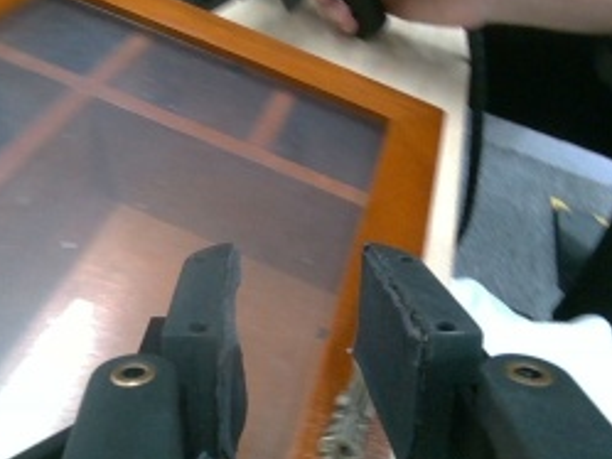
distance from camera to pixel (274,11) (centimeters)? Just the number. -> 38.1
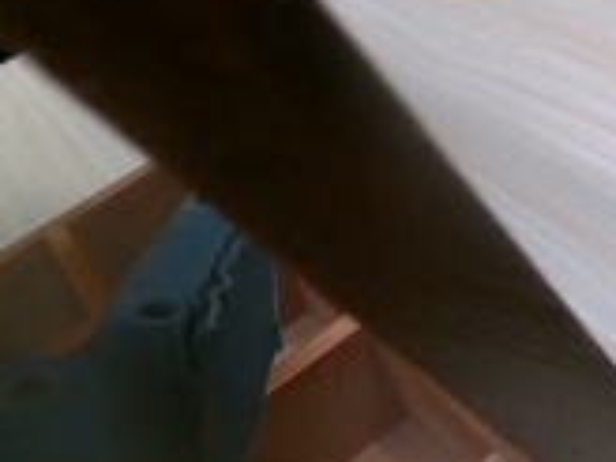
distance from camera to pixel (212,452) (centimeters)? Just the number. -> 7.7
